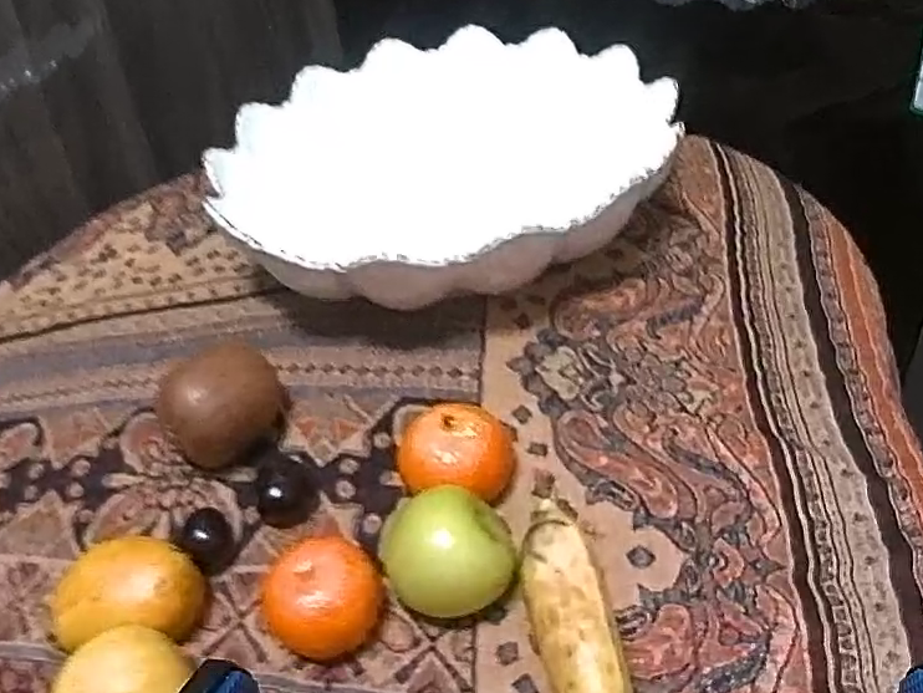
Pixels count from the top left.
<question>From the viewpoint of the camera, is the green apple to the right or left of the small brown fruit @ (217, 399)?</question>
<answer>Right</answer>
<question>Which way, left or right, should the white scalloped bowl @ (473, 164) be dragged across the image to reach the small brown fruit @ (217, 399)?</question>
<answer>Left</answer>
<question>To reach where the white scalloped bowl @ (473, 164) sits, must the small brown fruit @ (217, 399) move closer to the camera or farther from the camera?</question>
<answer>Farther</answer>
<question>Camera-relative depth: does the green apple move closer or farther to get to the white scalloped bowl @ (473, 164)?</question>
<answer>Farther</answer>
